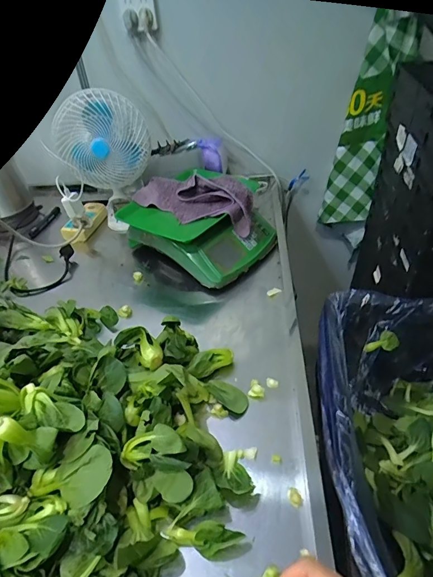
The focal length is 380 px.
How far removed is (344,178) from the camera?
3.918ft

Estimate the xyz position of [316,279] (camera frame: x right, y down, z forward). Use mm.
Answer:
(366, -34, 1402)

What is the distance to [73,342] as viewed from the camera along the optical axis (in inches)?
27.70

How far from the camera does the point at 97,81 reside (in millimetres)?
1069

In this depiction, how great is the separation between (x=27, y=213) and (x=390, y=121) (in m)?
0.996

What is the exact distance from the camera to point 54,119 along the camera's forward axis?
2.813ft

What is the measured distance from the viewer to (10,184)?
1.062 meters

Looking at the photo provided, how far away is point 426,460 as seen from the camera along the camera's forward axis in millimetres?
620

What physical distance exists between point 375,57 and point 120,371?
104.6cm

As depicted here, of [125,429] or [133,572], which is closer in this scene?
[133,572]

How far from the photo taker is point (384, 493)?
0.560m

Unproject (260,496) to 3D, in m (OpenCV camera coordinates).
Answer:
(0.055, 0.263, 0.483)

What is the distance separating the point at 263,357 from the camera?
2.121 feet

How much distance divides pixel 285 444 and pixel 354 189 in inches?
36.01

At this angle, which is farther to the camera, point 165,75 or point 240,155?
point 240,155

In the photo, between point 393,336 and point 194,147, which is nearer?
point 393,336

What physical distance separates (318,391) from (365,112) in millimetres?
898

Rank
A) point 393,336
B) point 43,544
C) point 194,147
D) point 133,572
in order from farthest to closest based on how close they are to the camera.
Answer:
1. point 194,147
2. point 393,336
3. point 133,572
4. point 43,544

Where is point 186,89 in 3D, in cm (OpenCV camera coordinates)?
(-8.5, -55.7, 106.9)

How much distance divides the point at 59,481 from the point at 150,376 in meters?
0.191

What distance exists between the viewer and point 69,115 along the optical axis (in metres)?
0.849

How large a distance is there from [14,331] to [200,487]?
451 millimetres

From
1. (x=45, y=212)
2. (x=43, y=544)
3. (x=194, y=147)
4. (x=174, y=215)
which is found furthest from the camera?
(x=45, y=212)
